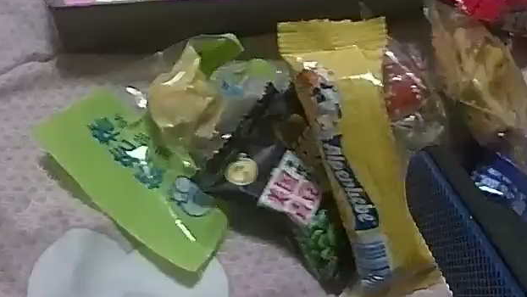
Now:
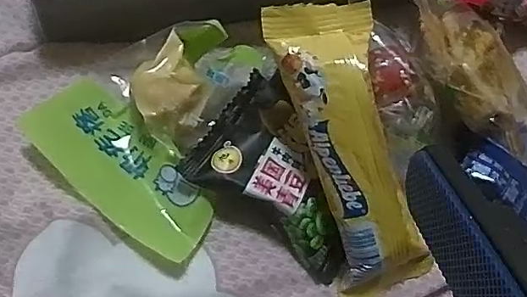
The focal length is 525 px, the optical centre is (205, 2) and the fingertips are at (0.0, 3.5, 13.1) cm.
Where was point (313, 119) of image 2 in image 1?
[327, 133]
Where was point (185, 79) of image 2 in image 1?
[201, 91]
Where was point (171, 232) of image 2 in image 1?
[185, 242]
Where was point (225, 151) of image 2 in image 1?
[240, 163]
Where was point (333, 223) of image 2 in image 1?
[344, 234]
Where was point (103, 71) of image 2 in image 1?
[120, 82]
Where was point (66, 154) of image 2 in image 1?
[82, 164]
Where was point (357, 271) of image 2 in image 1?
[367, 281]
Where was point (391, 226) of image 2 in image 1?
[401, 239]
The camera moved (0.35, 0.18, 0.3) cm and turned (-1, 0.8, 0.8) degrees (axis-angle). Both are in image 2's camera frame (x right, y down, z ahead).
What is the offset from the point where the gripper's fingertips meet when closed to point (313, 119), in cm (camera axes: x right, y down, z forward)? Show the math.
In image 1: (327, 133)
Lens distortion: small
Corrected for the turn = (327, 133) rotated by (1, -0.8, -0.8) degrees = (321, 121)
Disparity in x = 321 − 313 = 8 px, too small to triangulate
Estimated depth ≈ 16.5 cm
Right of the camera ≈ 3.5 cm
Down from the camera ≈ 3.8 cm
Offset = (right, down, depth) − fingertips = (3.5, 3.8, 16.5) − (0.0, 3.5, 13.1) = (3.5, 0.3, 3.4) cm
If I closed now, would that point be between the fingertips? no
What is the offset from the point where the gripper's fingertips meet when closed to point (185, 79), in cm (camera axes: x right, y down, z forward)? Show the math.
In image 1: (201, 91)
Lens distortion: small
Corrected for the turn = (201, 91) rotated by (1, -0.8, -0.8) degrees = (195, 82)
Disparity in x = 195 − 185 = 10 px
Pixels from centre = 195 − 205 = -10 px
Depth = (focal length × move right − pixels from centre × move ahead) / disparity = (525 × 0.35 − (-10) × 0.3) / 10 = (183.75 − (-3)) / 10 = 186.75 / 10 = 18.7 cm
Right of the camera = (x − centre x) × depth / focal length = (185 − 205) × 18.7 / 525 = -0.7 cm
Down from the camera = (y − centre y) × depth / focal length = (79 − 2) × 18.7 / 525 = 2.7 cm
Offset = (right, down, depth) − fingertips = (-0.7, 2.7, 18.7) − (0.0, 3.5, 13.1) = (-0.7, -0.8, 5.6) cm
If I closed now, would that point be between the fingertips? no
